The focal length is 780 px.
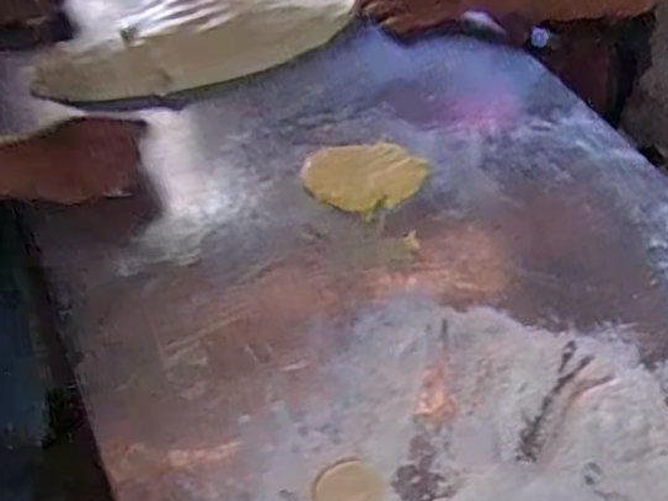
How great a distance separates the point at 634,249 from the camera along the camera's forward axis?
2.535 feet

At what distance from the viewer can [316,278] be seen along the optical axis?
74.9cm

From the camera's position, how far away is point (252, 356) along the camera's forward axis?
0.687 m

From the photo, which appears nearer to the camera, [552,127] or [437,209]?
[437,209]

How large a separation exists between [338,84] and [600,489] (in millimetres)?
567

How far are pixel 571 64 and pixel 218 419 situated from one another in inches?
31.35

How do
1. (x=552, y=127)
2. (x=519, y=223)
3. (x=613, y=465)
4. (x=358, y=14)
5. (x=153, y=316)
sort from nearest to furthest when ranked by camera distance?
(x=613, y=465) → (x=153, y=316) → (x=519, y=223) → (x=552, y=127) → (x=358, y=14)

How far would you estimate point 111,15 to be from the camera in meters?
1.161

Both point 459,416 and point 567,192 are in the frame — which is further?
point 567,192

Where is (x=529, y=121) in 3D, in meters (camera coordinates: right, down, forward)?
(0.230, -0.152, 0.903)

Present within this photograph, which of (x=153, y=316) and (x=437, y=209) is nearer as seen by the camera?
(x=153, y=316)

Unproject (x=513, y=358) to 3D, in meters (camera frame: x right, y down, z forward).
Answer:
(0.158, 0.095, 0.670)

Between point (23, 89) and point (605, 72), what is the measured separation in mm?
831

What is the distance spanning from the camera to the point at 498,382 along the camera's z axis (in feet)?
2.144

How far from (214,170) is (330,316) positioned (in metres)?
0.239

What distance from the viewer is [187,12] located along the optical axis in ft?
3.554

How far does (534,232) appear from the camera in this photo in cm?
79.2

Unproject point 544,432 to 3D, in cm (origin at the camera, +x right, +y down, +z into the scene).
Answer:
(17.2, 14.9, 62.2)

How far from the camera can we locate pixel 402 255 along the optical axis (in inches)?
29.72

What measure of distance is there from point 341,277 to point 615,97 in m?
0.714

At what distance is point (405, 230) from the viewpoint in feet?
2.583

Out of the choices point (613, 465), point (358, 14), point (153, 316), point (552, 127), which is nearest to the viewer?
point (613, 465)

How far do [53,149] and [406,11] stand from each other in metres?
0.511
